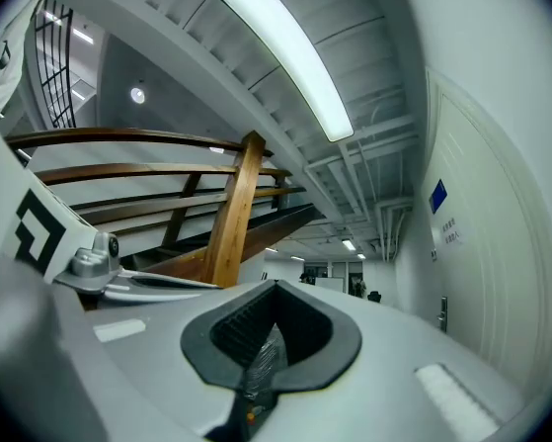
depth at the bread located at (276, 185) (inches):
not found
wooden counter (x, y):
no wooden counter in view
wooden post in frame:
yes
